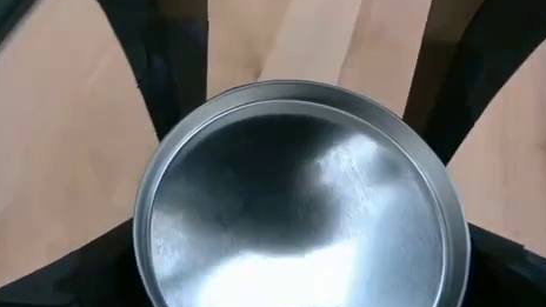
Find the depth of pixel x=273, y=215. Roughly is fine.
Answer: Maybe 3 in.
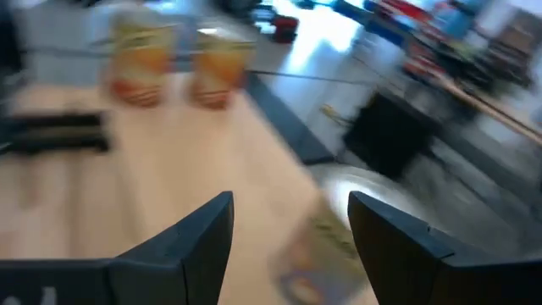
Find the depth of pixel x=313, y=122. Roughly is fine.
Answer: Maybe 95 in.
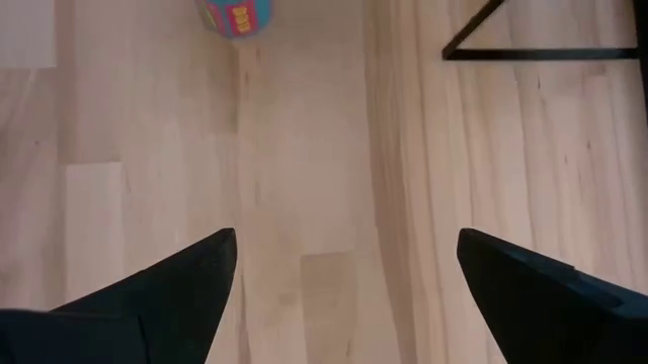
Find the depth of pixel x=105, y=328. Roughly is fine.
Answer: Maybe 2 in.
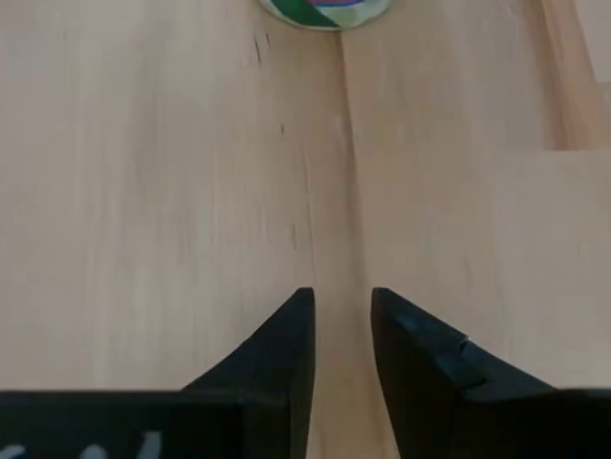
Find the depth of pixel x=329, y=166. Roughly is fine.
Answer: Maybe 6 in.
